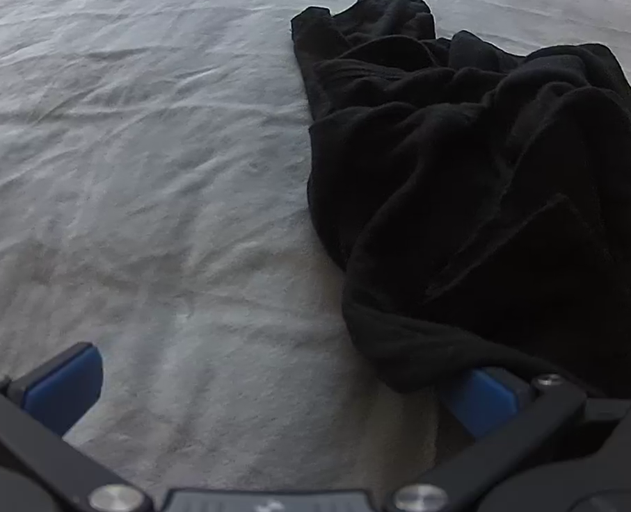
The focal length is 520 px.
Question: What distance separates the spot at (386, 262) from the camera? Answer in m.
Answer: 0.19 m

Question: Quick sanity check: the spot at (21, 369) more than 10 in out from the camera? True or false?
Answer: false

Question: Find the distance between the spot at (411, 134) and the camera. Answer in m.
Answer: 0.21 m

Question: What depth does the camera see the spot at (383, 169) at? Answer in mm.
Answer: 208 mm

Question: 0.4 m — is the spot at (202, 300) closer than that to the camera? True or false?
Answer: true

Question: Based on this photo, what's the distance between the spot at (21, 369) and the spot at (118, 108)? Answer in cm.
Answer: 16 cm

